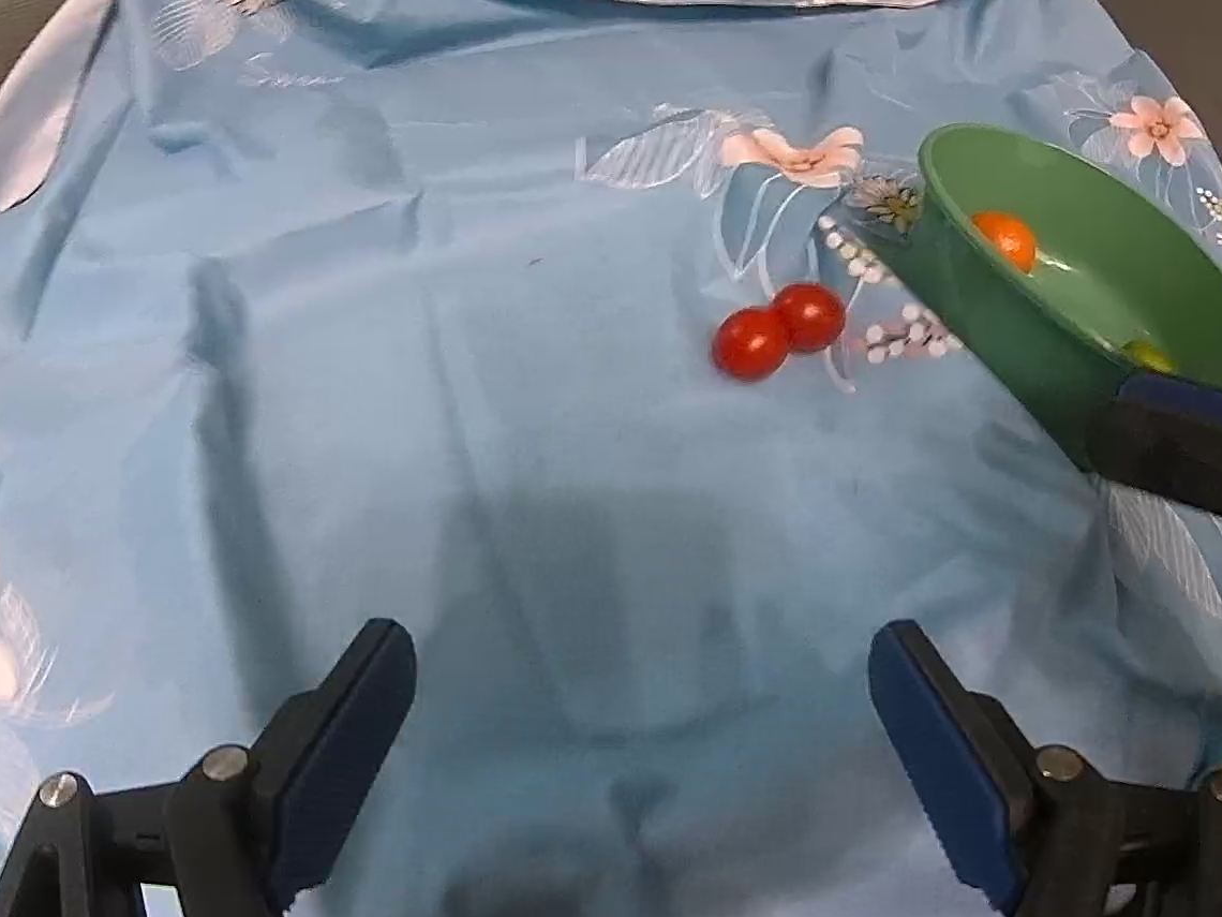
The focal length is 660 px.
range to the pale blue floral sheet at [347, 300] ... 268 mm
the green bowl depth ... 319 mm
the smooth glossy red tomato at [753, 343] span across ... 31 mm
